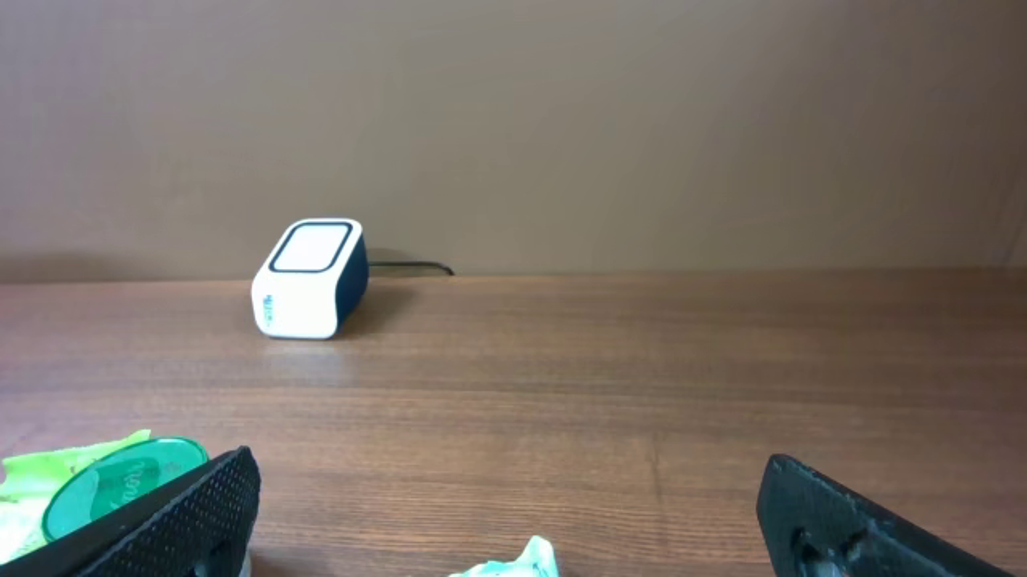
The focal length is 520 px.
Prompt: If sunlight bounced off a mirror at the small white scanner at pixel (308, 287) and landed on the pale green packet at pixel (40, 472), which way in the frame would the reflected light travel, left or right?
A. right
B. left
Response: B. left

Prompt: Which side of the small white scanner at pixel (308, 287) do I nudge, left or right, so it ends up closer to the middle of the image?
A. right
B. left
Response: B. left

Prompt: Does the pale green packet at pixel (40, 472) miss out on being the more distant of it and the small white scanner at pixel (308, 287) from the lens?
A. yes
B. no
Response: A. yes

